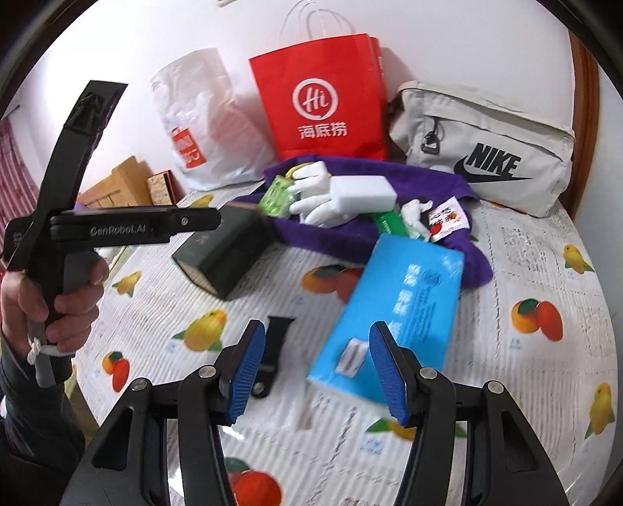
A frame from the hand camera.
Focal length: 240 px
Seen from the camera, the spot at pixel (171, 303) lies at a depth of 11.8 inches.
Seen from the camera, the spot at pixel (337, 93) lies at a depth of 13.4 inches.
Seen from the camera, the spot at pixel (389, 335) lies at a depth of 4.0 inches.
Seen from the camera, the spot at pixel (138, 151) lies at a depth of 28.4 inches.
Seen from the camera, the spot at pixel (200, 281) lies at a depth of 10.9 inches.
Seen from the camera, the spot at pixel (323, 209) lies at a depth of 12.2 inches.
